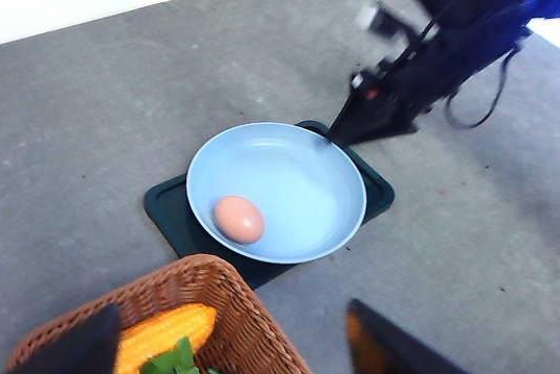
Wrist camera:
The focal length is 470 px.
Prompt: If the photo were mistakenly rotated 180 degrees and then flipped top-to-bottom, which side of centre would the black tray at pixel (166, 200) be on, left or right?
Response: right

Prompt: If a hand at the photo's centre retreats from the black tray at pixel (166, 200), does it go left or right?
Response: right

